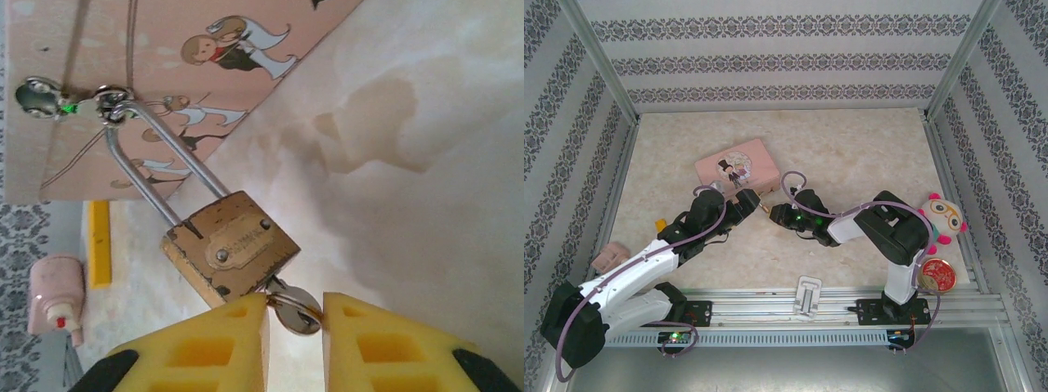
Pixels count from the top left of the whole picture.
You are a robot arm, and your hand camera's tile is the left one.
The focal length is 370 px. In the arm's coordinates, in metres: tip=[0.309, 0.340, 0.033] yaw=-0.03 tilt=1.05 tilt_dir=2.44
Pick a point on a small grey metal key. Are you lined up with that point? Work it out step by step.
Small grey metal key: at (296, 307)
Going straight down, the gripper lands at: (297, 311)
Offset right in the picture ≈ 0.001 m
Offset up in the picture ≈ 0.001 m
Picture right, in the arm's axes = (cos(yaw), sin(yaw)) = (cos(-0.03), sin(-0.03)) = (1.000, -0.030)
Picture up, in the arm's axes = (-sin(yaw), cos(yaw)) = (0.030, 1.000)
Move = offset right * picture right + offset up * picture up = 0.001 * (1.000, -0.030) + 0.001 * (0.030, 1.000) = (0.001, 0.001) m
Goal = tip + move = (0.309, 0.340) + (0.001, 0.001) = (0.310, 0.341) m
Length of the move = sqrt(0.001^2 + 0.001^2) = 0.001 m
Lined up (within 0.02 m)? 0.001 < 0.02, so yes
